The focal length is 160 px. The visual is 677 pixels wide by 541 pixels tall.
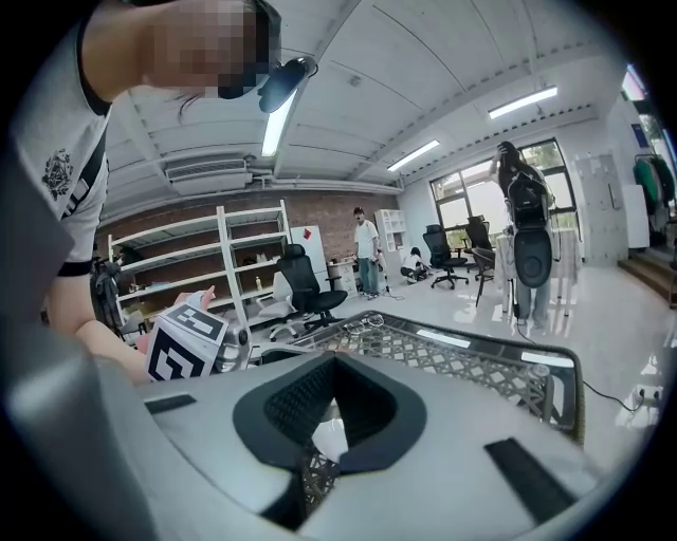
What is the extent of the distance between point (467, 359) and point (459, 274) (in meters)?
3.294

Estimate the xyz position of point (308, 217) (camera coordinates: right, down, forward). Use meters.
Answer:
(-0.581, -1.086, 3.064)

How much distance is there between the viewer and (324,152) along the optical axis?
2.410 m

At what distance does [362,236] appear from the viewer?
2548 millimetres

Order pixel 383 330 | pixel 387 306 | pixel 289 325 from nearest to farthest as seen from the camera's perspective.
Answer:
pixel 383 330 → pixel 289 325 → pixel 387 306

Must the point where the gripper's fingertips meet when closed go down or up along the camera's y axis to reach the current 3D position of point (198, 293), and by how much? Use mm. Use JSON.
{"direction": "down", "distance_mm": 131}

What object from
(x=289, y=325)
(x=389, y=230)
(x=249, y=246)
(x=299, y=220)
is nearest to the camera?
(x=289, y=325)

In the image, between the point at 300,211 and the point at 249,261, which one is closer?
the point at 249,261

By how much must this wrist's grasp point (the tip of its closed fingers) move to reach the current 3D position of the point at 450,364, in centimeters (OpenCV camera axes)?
(22.9, 12.9, 14.7)

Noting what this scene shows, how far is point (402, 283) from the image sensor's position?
10.038 feet

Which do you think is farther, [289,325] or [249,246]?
[249,246]

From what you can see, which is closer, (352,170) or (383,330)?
(383,330)

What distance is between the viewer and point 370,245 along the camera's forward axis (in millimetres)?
2490

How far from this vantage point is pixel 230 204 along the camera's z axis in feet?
7.824

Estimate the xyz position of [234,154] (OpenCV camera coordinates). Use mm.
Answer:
(-1491, -1694, 1781)

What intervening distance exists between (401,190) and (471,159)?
189.4 centimetres

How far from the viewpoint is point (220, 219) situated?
1832 millimetres

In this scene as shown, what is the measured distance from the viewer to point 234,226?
2.387 meters

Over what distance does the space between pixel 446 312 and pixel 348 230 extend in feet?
8.379

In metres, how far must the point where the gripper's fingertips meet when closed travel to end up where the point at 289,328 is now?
1.859

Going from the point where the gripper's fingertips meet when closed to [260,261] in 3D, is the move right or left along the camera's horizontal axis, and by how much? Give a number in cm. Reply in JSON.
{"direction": "left", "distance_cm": 111.4}

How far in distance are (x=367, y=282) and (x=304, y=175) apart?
8.375 feet

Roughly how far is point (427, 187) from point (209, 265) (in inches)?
195.35

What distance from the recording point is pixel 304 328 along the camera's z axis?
1883 mm

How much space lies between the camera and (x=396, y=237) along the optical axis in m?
4.034

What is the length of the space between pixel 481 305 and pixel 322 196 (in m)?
3.297

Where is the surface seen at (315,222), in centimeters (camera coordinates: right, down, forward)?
(-44.0, -99.4, 313.3)
